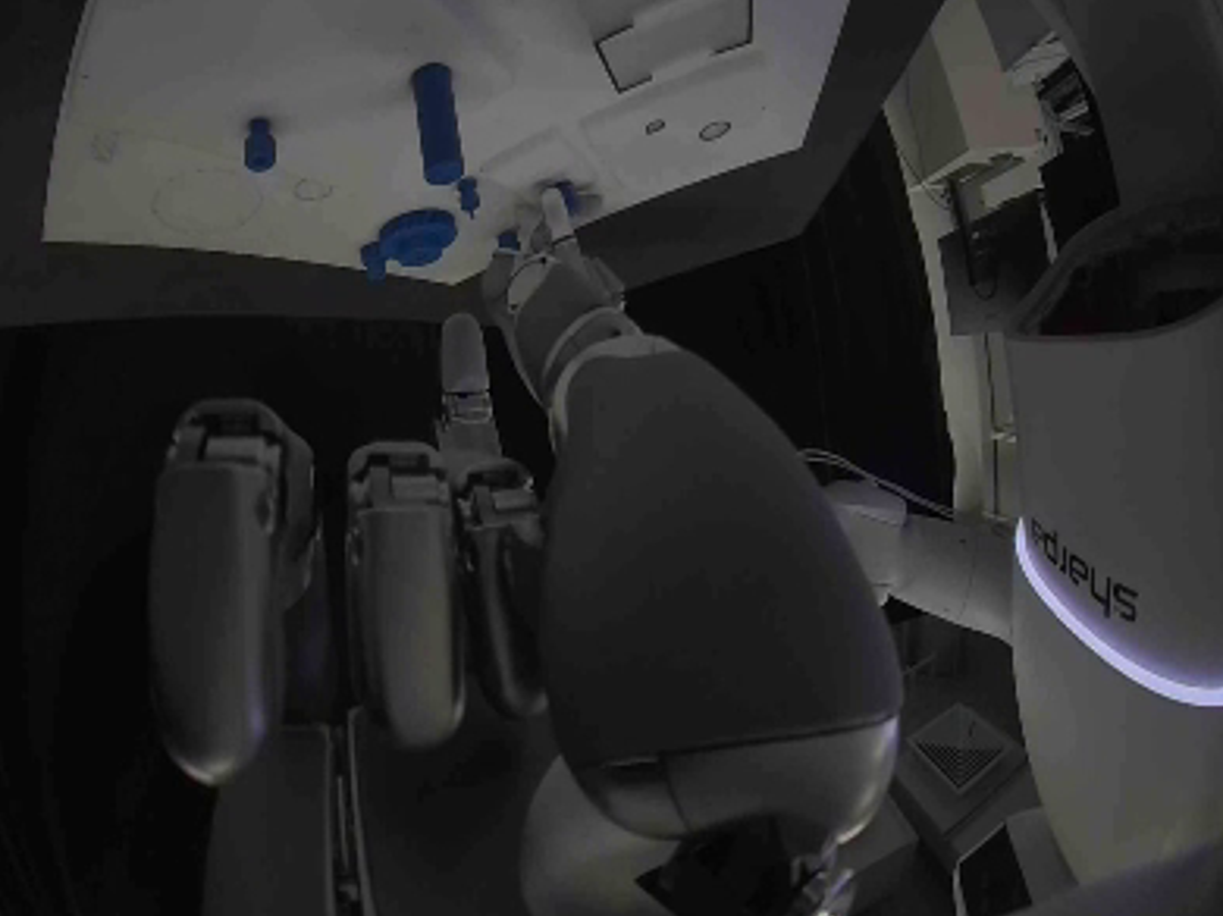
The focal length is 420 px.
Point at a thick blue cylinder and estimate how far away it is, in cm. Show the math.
Location: (431, 83)
Edge pixels: (429, 67), (446, 182)
Size in the image = sqrt((446 - 429)^2 + (182 - 67)^2) = 116 px
True size: about 4.2 cm
Depth = focal length * true size / size in the image = 420 * 4.2 / 116 = 15.2 cm
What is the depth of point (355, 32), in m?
0.12
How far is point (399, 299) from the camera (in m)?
0.50
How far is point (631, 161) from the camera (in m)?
0.29
